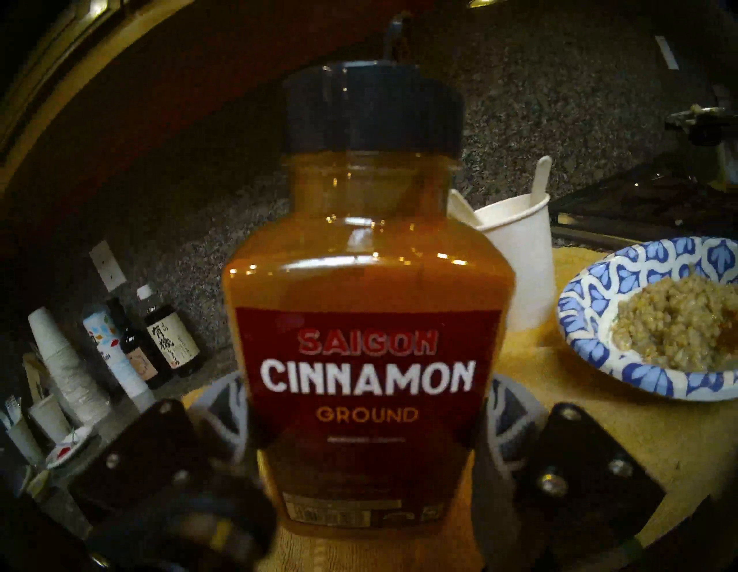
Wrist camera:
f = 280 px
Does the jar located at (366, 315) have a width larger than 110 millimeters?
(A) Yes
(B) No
B

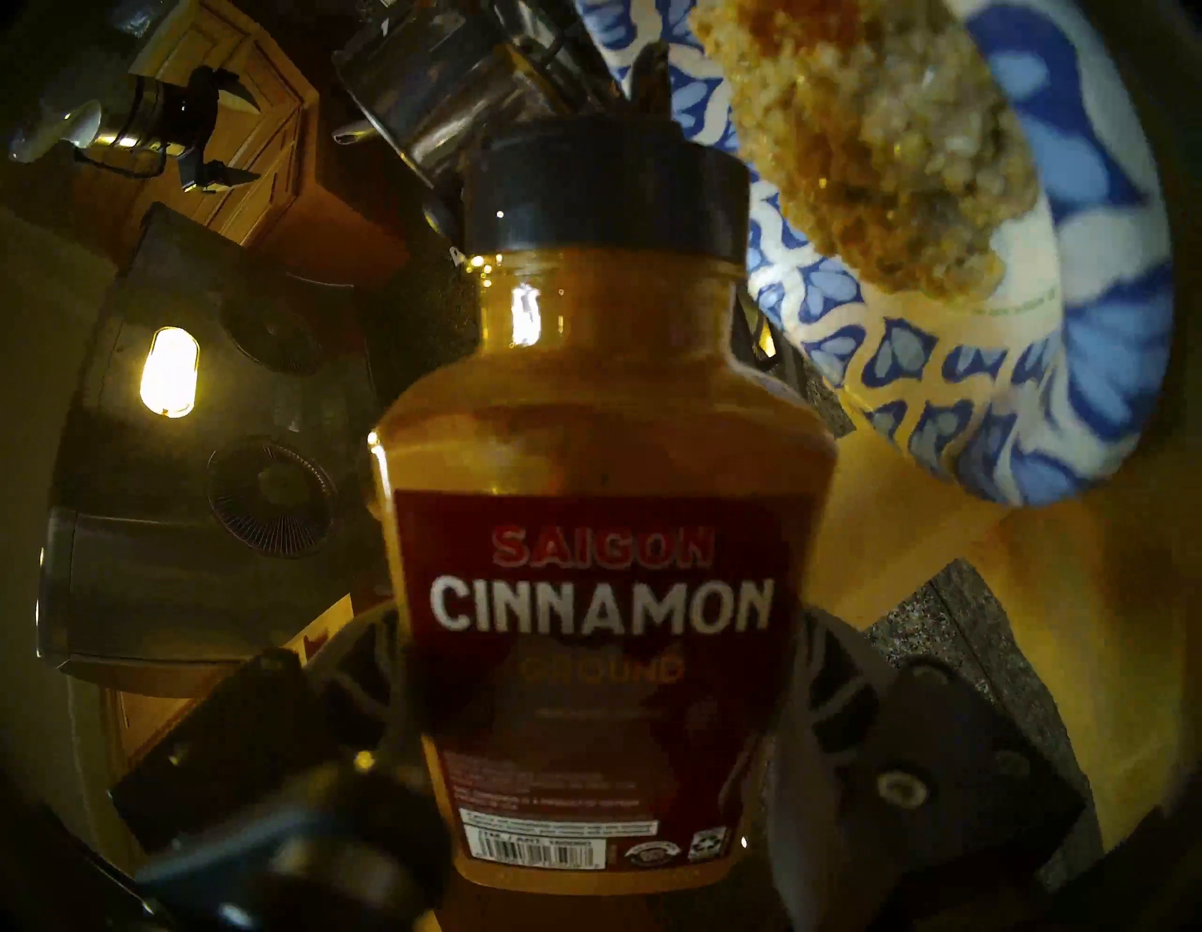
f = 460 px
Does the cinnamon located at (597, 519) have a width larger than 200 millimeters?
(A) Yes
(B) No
B

